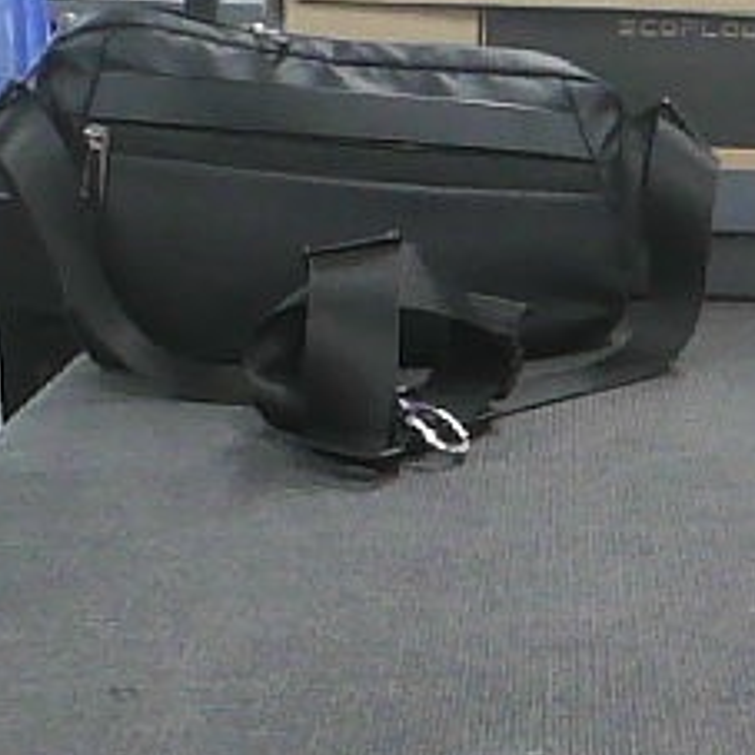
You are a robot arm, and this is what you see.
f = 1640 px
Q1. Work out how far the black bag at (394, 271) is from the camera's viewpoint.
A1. 68.1cm from the camera.

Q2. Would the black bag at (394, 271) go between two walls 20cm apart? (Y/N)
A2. N.

